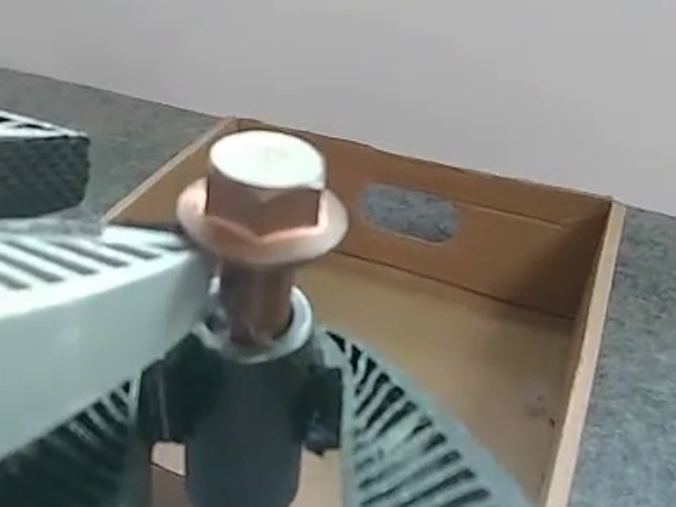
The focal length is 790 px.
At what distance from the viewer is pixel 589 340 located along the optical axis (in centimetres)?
26.5

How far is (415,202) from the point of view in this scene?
44.3 centimetres

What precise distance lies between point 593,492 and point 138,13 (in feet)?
1.243

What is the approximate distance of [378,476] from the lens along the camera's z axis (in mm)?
93

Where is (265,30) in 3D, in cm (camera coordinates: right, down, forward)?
(-4.3, -13.4, 46.5)

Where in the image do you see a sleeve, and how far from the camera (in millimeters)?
(246, 446), 115 millimeters

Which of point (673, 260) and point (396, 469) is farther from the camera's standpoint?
point (673, 260)

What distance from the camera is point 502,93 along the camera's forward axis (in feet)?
1.422

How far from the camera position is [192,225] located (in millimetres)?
97

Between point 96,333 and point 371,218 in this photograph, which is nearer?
point 96,333

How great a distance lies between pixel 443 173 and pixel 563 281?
7.1cm

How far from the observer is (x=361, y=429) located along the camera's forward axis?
100 millimetres

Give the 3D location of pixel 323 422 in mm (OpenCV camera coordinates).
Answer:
(-2, 24, 116)

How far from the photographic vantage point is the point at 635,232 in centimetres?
42.4

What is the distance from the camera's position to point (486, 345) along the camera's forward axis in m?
0.352

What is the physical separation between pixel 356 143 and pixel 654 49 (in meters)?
0.157

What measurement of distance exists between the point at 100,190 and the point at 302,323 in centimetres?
35.6

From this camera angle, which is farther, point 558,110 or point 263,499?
point 558,110
